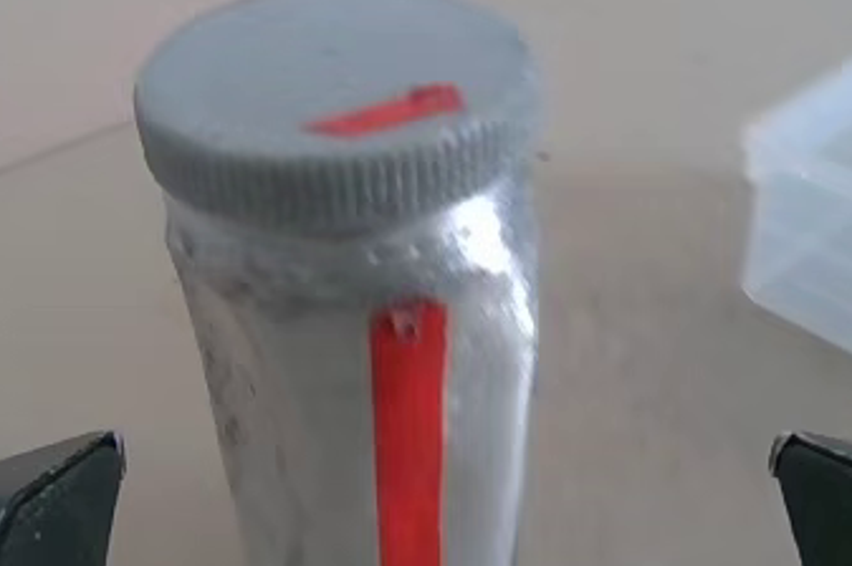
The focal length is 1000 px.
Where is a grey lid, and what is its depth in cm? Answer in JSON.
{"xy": [337, 107], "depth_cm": 11.8}
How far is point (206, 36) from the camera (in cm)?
13.2
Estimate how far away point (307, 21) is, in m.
0.13
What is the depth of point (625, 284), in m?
0.26
